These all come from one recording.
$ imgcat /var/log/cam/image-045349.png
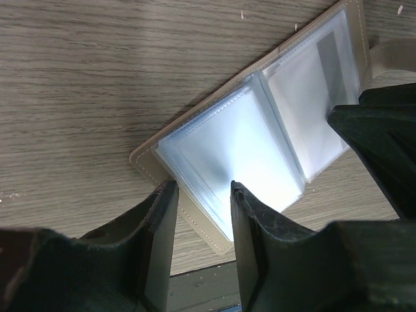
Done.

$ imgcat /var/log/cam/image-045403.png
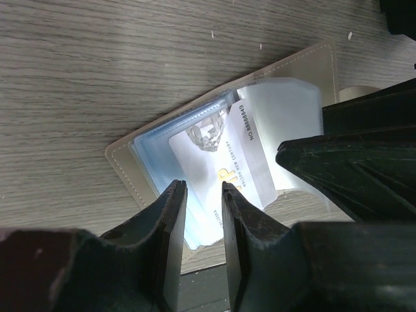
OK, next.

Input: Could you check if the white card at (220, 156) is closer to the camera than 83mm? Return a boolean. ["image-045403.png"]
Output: false
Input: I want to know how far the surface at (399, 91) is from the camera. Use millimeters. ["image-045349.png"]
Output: 147mm
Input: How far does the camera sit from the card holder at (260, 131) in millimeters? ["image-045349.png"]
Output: 153mm
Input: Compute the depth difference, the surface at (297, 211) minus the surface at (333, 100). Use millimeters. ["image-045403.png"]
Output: 47mm
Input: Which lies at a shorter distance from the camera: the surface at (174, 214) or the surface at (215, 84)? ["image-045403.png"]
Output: the surface at (174, 214)
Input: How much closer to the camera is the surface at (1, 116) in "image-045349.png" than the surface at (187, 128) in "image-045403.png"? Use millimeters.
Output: 38mm
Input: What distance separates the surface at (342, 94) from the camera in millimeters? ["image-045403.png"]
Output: 196mm
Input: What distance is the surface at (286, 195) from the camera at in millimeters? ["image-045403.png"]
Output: 220mm
